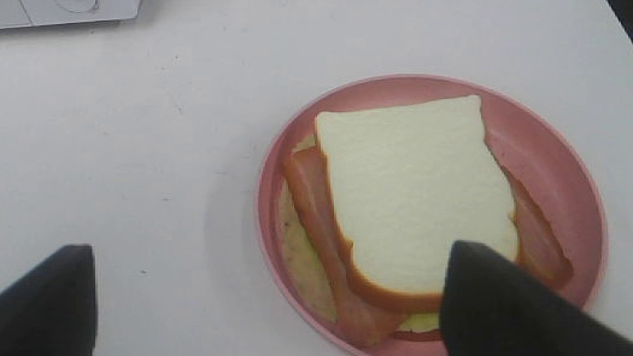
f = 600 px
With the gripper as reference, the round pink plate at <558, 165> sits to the right.
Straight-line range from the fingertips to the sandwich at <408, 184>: 25.3 cm.
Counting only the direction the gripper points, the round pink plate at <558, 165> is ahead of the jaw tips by 25.0 cm.
